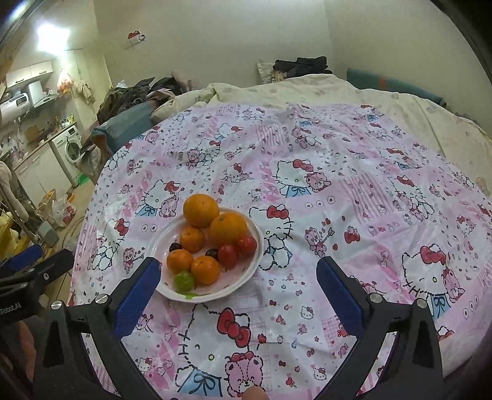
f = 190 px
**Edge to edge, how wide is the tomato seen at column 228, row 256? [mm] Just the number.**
31

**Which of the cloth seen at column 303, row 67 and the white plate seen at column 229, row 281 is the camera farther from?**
cloth

